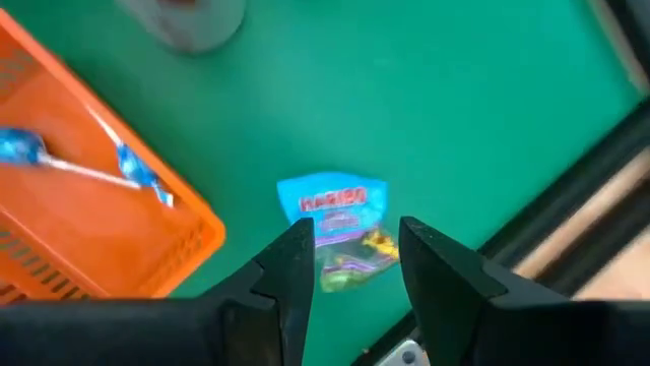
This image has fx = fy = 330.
If someone blew on the orange tray located at column 70, row 203 from the side facing away from the middle of the photo, which way would it drift in the image, left or right?
Right
Measuring sideways from the orange tray located at column 70, row 203, which edge of the frame, left or right, could a ruler reach in the shortest distance?
Left
